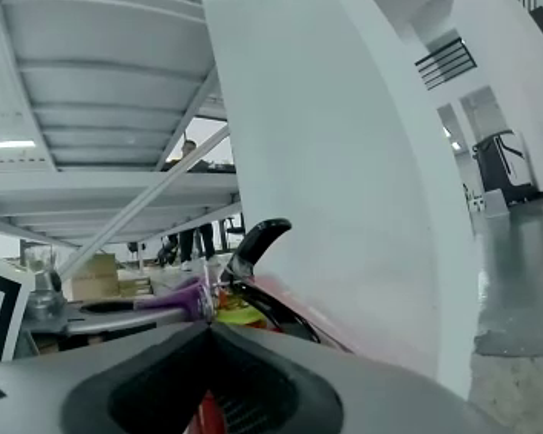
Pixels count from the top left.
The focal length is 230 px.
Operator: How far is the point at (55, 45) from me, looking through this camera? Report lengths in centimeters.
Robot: The range from the camera to the point at (55, 45) is 31.0 cm.
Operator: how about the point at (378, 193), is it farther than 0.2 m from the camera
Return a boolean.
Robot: false
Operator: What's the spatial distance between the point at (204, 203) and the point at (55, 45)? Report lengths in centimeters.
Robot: A straight line from the point at (204, 203) to the point at (55, 45) would be 55.4 cm long.
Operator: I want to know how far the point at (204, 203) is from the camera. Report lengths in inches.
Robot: Measured from the camera, the point at (204, 203) is 21.6 in away.
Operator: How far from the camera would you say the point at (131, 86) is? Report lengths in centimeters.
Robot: From where the picture was taken, the point at (131, 86) is about 55.1 cm away.
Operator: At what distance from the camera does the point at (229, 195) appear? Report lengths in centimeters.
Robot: The distance from the camera to the point at (229, 195) is 57.7 cm.
